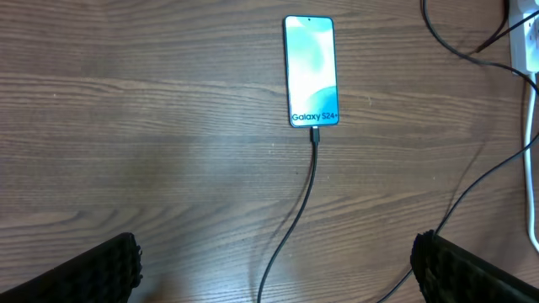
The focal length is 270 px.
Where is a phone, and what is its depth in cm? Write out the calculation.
Pixel: (309, 36)
Endpoints: (286, 72), (335, 69)
Size in pixels = sqrt((335 - 286)^2 + (72 - 69)^2) = 49 px
Physical size: about 7.4 cm
Depth = focal length * physical size / size in pixels = 270 * 7.4 / 49 = 40.8 cm
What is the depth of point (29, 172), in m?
0.315
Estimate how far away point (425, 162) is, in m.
0.455
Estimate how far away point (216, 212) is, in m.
0.371
